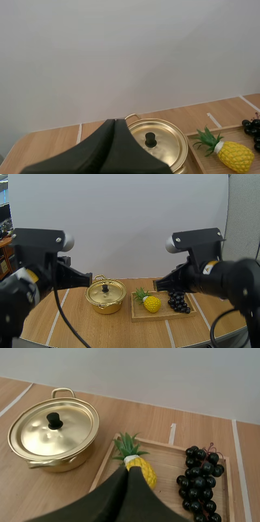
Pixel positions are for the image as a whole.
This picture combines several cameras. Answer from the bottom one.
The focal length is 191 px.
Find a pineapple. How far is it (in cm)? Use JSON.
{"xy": [136, 462], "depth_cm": 34.6}
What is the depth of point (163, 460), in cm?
41.6
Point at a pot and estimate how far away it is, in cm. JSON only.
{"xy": [54, 433], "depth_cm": 36.2}
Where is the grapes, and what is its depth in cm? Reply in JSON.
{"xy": [201, 488], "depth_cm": 33.0}
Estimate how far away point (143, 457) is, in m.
0.420
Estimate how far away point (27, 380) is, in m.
0.587
